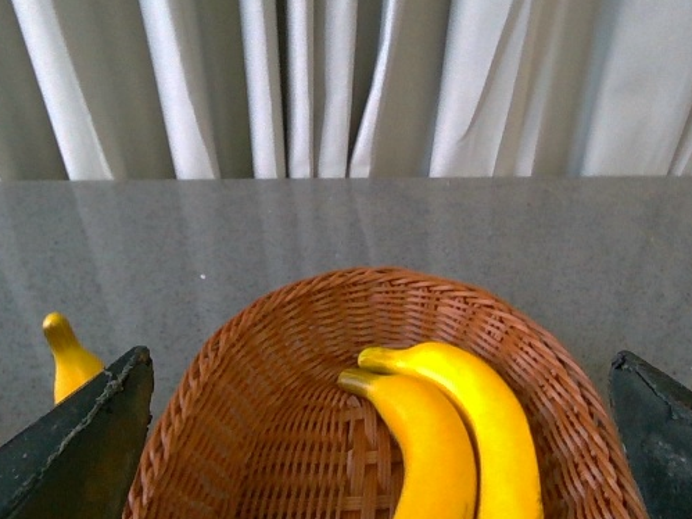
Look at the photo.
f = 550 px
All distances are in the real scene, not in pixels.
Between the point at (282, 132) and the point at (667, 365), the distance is 454 millimetres.
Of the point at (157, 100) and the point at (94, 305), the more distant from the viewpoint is the point at (157, 100).
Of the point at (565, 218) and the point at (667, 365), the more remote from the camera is the point at (565, 218).
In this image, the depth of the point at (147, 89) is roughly 650 millimetres.
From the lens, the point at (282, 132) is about 648 millimetres away.
